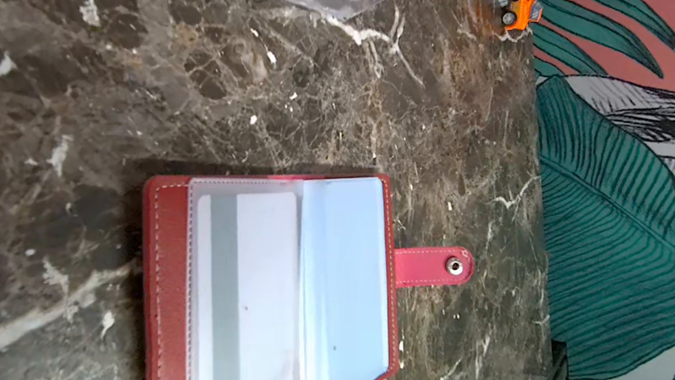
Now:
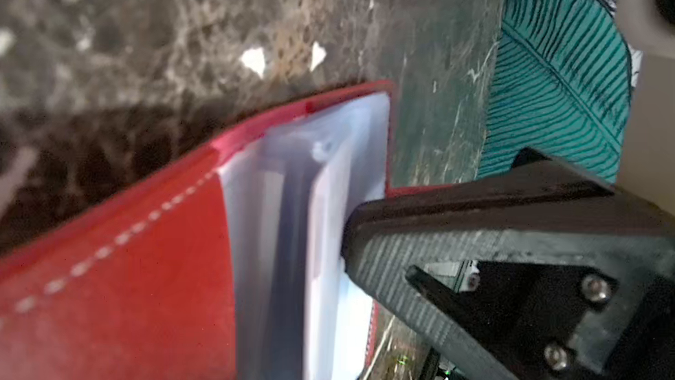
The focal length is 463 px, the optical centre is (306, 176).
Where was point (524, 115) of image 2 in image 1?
[587, 239]
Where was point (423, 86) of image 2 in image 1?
[435, 204]
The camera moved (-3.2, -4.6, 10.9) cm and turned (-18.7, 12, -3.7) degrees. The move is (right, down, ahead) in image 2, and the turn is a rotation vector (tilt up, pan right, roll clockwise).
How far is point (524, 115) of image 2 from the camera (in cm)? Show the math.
In image 1: (587, 239)
Lens distortion: small
With the camera's turn undone = (587, 239) rotated by (18.7, -12, 3.7) degrees = (469, 101)
Disparity in x = 469 − 524 = -55 px
Pixels from centre = 469 − 306 = 163 px
Depth = (focal length × move right − pixels from centre × move ahead) ÷ disparity = (463 × (-3.2) − 163 × 10.9) ÷ (-55) = (-1481.6 − 1776.7) ÷ (-55) = -3258.3 ÷ (-55) = 59.2 cm
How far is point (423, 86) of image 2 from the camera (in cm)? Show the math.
In image 1: (435, 204)
Lens distortion: small
With the camera's turn undone = (435, 204) rotated by (18.7, -12, 3.7) degrees = (339, 56)
Disparity in x = 339 − 423 = -84 px
Pixels from centre = 339 − 306 = 33 px
Depth = (focal length × move right − pixels from centre × move ahead) ÷ disparity = (463 × (-3.2) − 33 × 10.9) ÷ (-84) = (-1481.6 − 359.7) ÷ (-84) = -1841.3 ÷ (-84) = 21.9 cm
